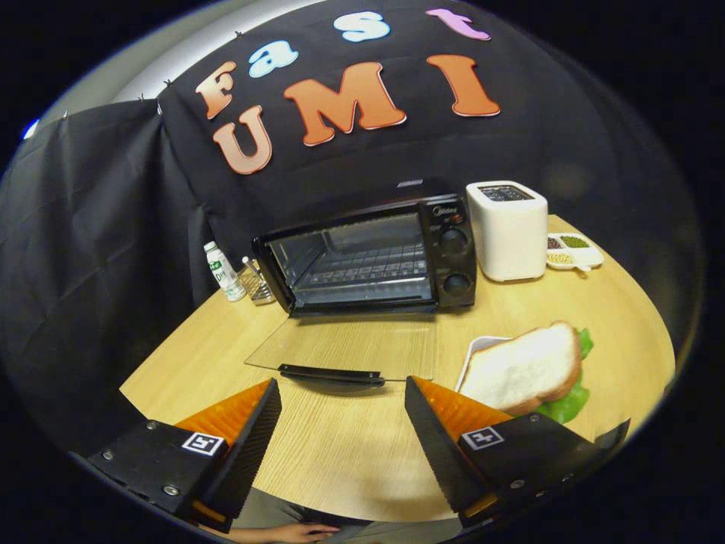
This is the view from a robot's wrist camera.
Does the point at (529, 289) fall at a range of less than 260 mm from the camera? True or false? false
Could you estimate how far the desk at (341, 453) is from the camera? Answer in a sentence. The image puts the desk at (341, 453) at a depth of 201 mm.
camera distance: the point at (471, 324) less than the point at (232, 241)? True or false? true
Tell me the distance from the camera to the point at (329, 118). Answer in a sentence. The point at (329, 118) has a depth from the camera of 626 mm.
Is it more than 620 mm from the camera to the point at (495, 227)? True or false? false
